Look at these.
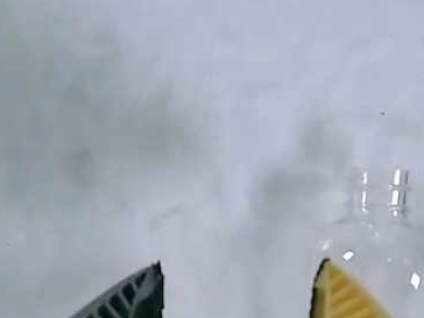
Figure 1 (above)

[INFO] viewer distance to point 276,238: 17.2 centimeters
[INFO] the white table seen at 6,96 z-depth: 16.1 centimeters
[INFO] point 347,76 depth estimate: 18.9 centimeters
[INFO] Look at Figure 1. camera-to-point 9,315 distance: 15.0 centimeters
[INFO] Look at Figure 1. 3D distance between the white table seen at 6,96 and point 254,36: 8.3 centimeters
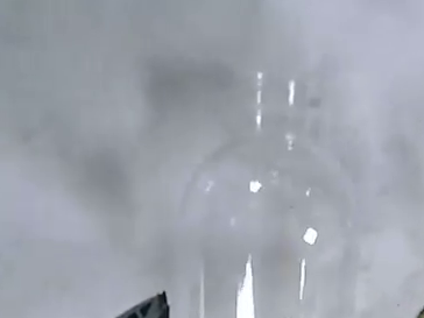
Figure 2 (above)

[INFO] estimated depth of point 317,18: 13.3 centimeters
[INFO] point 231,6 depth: 13.1 centimeters
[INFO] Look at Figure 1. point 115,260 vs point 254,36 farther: point 254,36
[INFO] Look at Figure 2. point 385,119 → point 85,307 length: 9.8 centimeters
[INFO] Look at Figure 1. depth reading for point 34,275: 15.3 centimeters
